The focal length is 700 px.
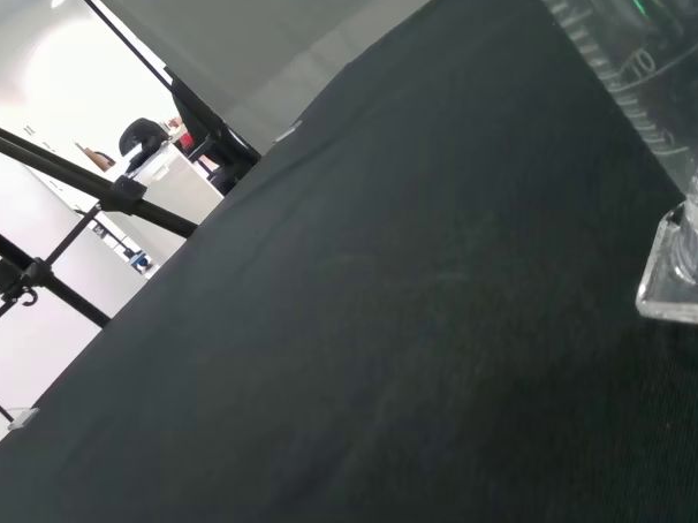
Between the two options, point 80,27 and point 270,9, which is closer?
point 270,9

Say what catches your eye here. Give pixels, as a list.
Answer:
- cylinder (657,126)

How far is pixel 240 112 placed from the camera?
2396 mm

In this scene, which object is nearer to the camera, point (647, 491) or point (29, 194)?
point (647, 491)

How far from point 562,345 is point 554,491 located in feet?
0.14

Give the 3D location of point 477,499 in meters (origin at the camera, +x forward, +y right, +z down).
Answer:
(0.146, 0.026, 0.049)

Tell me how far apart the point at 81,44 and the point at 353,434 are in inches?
296.75

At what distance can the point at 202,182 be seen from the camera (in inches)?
111.89

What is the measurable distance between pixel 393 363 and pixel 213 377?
13.4 cm

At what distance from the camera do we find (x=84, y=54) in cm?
696.9

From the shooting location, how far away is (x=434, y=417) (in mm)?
178

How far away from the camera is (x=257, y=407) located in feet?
0.86

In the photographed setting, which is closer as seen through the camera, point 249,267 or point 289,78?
point 249,267

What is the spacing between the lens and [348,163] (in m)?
0.47

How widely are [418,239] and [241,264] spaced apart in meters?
0.21

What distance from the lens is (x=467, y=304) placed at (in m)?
0.21

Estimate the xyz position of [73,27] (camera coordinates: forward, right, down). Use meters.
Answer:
(6.865, -2.660, -2.266)

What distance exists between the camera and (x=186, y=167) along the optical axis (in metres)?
2.80
